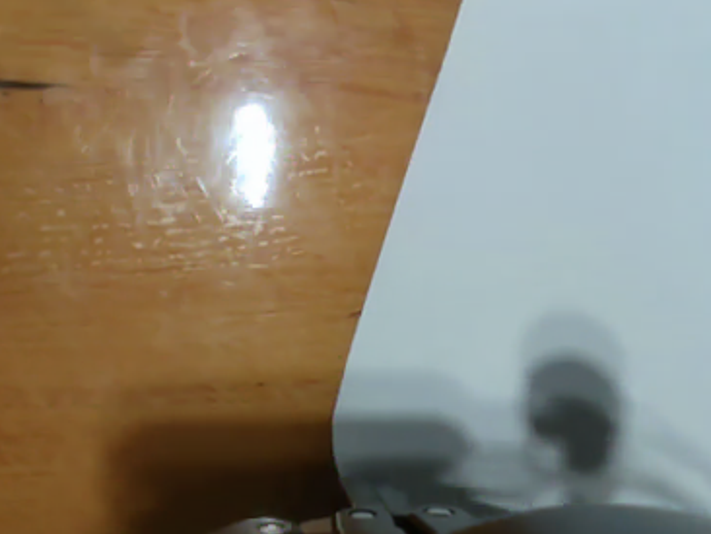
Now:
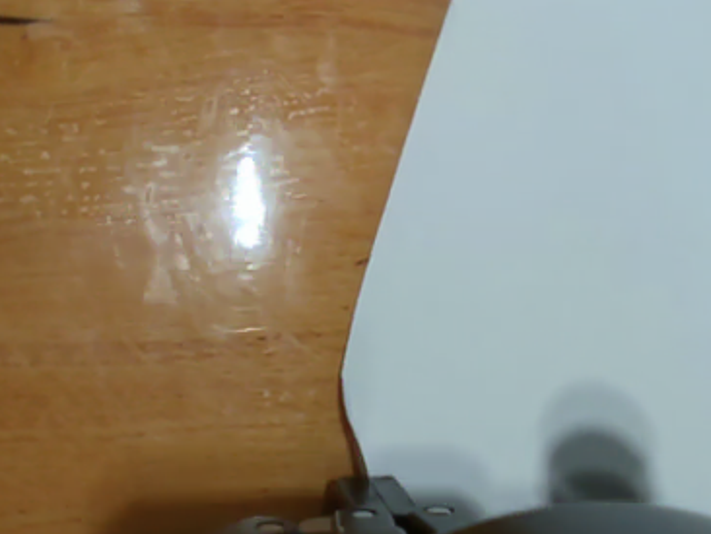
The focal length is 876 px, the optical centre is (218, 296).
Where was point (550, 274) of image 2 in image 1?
[528, 327]
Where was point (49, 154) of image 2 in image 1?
[65, 211]
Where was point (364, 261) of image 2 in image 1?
[357, 312]
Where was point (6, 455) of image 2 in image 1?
[26, 488]
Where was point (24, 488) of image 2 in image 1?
[42, 517]
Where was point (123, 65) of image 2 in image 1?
[133, 127]
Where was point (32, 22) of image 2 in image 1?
[47, 87]
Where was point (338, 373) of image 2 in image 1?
[331, 415]
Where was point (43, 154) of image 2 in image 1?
[59, 211]
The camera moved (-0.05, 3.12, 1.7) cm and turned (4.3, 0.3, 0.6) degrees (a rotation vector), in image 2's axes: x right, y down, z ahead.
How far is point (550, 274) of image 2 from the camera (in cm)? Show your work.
In image 1: (528, 327)
Lens distortion: small
Without the rotation = (528, 327) rotated by (-4.3, -0.3, -0.6) degrees = (525, 390)
Shift in y = 390 − 274 = 116 px
Pixels from centre = 390 − 296 = 94 px
Depth = (focal length × move down − pixels from centre × move ahead) / shift = (876 × 3.12 − 94 × 1.7) / 116 = (2733.12 − 159.8) / 116 = 2573.32 / 116 = 22.2 cm
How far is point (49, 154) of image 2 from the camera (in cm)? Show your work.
In image 1: (65, 211)
Lens distortion: small
Without the rotation = (65, 211) rotated by (-4.3, -0.3, -0.6) degrees = (60, 279)
Shift in y = 279 − 154 = 125 px
Pixels from centre = 279 − 296 = -17 px
Depth = (focal length × move down − pixels from centre × move ahead) / shift = (876 × 3.12 − (-17) × 1.7) / 125 = (2733.12 − (-28.9)) / 125 = 2762.02 / 125 = 22.1 cm
